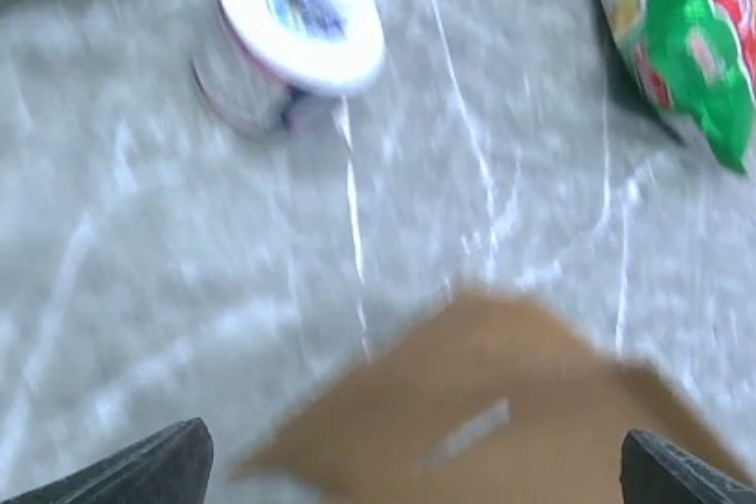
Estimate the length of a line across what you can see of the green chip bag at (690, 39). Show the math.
Physical span ≈ 9.0 cm
Opposite edges: (616, 44), (754, 36)
Span in pixels = √((754 - 616)² + (44 - 36)²) = 138 px
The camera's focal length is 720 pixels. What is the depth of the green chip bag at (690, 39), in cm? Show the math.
Distance from the camera = focal length · physical span / span in pixels = 720 · 9.0 / 138 = 47.0 cm
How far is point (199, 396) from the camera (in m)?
0.29
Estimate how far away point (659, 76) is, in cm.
47.2
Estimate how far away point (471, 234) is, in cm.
40.1
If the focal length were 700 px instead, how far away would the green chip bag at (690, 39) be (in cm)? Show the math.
Distance from the camera = focal length · physical span / span in pixels = 700 · 9.0 / 138 = 45.7 cm
